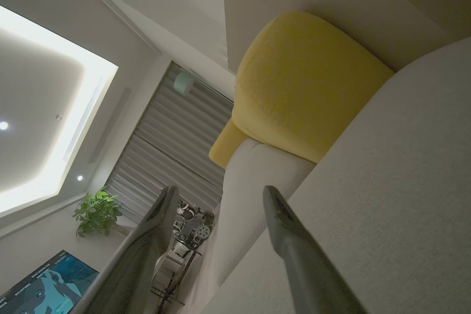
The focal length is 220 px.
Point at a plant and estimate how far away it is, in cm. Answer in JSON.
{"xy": [97, 212], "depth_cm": 333.2}
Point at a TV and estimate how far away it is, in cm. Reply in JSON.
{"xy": [48, 292], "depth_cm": 226.1}
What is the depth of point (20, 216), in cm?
287.0
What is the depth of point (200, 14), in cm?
173.7
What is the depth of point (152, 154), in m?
3.963
